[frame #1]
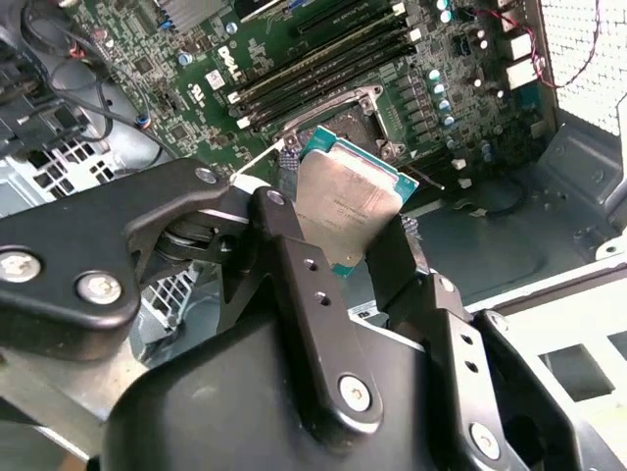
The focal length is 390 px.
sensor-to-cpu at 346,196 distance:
0.137 metres.
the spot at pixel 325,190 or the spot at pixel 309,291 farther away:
The spot at pixel 325,190.
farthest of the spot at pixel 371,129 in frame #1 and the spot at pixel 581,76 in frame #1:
The spot at pixel 371,129 in frame #1.
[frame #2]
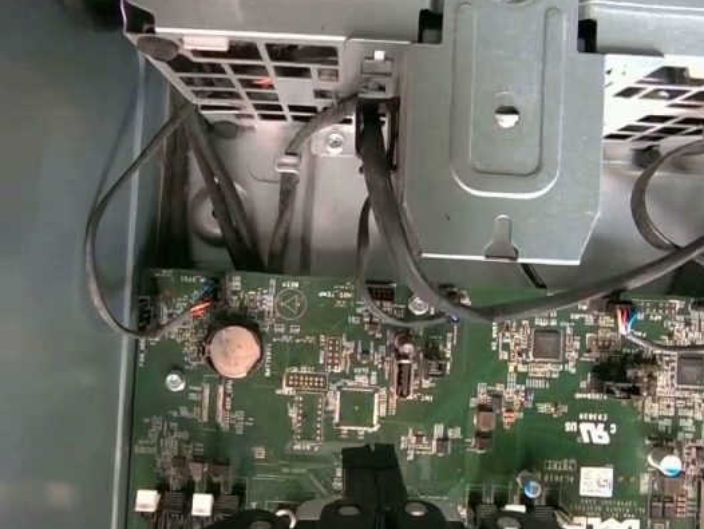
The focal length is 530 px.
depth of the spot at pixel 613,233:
0.227 metres.
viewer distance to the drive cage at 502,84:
0.129 metres.
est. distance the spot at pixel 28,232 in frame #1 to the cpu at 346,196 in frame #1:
0.095 metres.
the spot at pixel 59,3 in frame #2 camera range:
0.144 metres.
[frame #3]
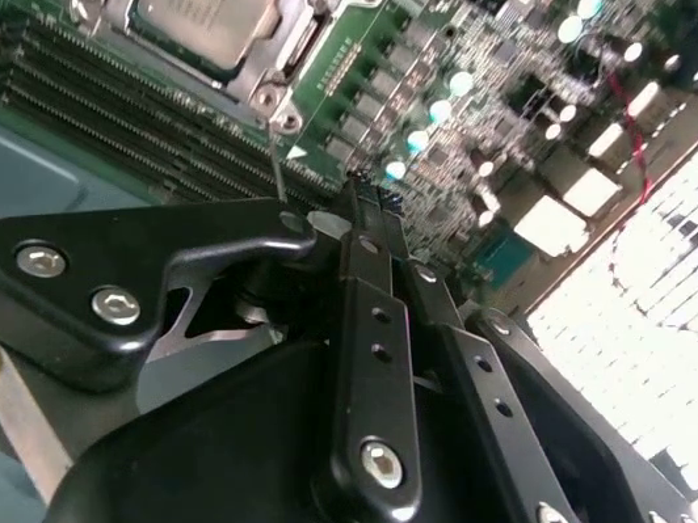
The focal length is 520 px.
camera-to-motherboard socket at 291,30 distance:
0.179 metres.
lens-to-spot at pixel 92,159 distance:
0.207 metres.
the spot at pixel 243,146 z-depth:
0.206 metres.
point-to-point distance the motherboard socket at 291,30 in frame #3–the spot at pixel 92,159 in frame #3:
0.097 metres.
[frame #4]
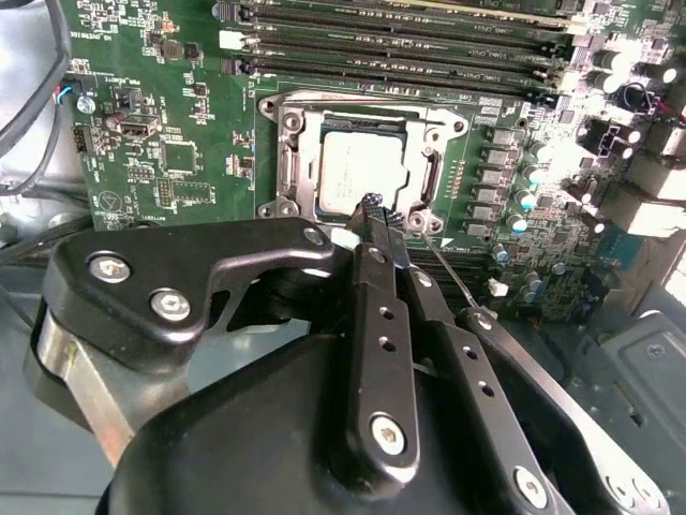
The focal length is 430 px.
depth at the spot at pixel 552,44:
0.187 metres.
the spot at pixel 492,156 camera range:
0.213 metres.
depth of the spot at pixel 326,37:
0.187 metres.
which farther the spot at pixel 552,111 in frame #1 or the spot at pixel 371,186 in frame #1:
The spot at pixel 552,111 in frame #1.
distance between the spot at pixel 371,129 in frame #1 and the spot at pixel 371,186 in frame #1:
0.215 metres.
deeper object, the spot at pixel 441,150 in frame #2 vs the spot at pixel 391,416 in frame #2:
The spot at pixel 391,416 in frame #2.
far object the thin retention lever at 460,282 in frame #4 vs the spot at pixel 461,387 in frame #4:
The thin retention lever at 460,282 in frame #4.
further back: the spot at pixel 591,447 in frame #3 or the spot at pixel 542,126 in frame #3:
The spot at pixel 542,126 in frame #3.
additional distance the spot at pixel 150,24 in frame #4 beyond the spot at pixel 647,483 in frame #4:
0.105 metres.
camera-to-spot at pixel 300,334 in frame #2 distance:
0.211 metres.
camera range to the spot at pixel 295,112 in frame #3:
0.200 metres.
